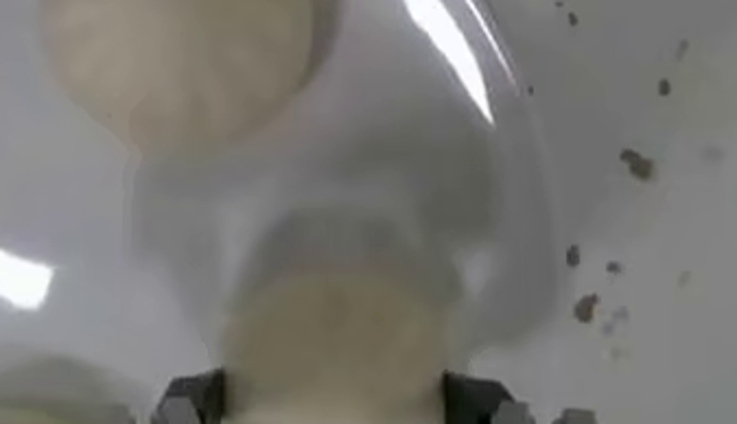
What distance is there between the surface at (224,46) and the surface at (3,68)? Measure in centimetres. Round it. Reply in plain English. Answer: Between the surface at (224,46) and the surface at (3,68), the distance is 7 centimetres.
Taking depth into account, what's the distance between the surface at (729,169) and the surface at (434,20)? Measure in centimetres. Round it. Reply in plain English. Answer: Measured in 3D, the distance from the surface at (729,169) to the surface at (434,20) is 13 centimetres.
What is the distance between the camera and the surface at (700,296)? Measure in centimetres. Round it. Reply in plain English. Answer: The distance from the camera to the surface at (700,296) is 28 centimetres.
